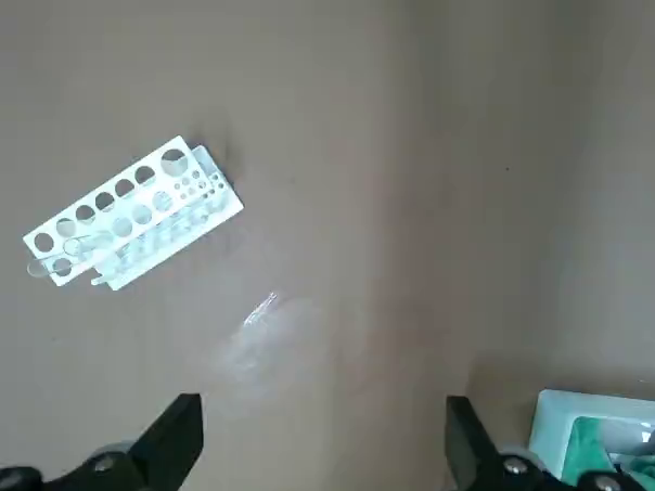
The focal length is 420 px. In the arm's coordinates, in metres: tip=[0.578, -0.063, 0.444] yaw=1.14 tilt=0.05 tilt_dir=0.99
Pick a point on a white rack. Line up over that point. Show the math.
White rack: at (129, 222)
Spot straight below the gripper: (332, 260)
Gap right in the image: about -0.233 m
Gap up in the image: about 0.058 m
Image right, in the arm's axes = (cos(yaw), sin(yaw)) = (cos(1.14), sin(1.14)) = (0.418, 0.909)
Image up, in the arm's axes = (-sin(yaw), cos(yaw)) = (-0.909, 0.418)
Move = gap right * image right + gap up * image up = -0.233 * (0.418, 0.909) + 0.058 * (-0.909, 0.418) = (-0.150, -0.188) m
Target = tip + move = (0.578, -0.063) + (-0.150, -0.188) = (0.428, -0.251) m
Distance to move = sqrt((-0.150)^2 + (-0.188)^2) = 0.241 m
Lined up to begin with (within 0.02 m)? 0.241 >= 0.02, so no
